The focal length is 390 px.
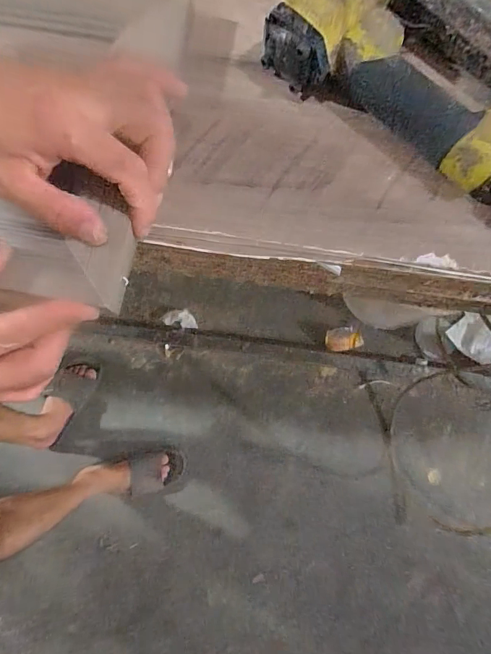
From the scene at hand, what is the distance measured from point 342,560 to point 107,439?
2.278 feet

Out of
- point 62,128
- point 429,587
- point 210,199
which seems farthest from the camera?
point 429,587

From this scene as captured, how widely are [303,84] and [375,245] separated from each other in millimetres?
123

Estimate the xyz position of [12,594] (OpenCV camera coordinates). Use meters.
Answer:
(-0.595, 0.686, 1.008)

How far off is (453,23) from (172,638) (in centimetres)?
127.6

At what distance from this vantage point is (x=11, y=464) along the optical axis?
1153mm

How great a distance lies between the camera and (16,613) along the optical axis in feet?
3.318

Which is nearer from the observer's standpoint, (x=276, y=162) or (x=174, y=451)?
(x=276, y=162)

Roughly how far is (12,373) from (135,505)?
0.918 m

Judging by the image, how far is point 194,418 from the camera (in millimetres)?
1084

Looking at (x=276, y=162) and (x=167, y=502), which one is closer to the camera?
(x=276, y=162)

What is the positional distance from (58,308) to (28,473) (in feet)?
3.798

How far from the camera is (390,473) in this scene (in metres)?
1.029

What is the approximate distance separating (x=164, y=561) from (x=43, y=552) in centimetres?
31.1

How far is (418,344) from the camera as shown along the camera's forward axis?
42.89 inches

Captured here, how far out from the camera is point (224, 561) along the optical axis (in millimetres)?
1014

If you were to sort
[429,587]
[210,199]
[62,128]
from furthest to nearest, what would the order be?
[429,587] → [210,199] → [62,128]

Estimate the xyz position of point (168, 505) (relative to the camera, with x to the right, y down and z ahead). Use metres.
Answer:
(-0.201, 0.468, 1.030)

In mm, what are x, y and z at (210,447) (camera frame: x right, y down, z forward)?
(-94, 325, 1064)

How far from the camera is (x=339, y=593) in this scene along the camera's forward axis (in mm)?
1014

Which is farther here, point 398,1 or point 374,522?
point 374,522

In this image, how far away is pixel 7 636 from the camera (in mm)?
994

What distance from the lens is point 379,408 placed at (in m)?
1.060
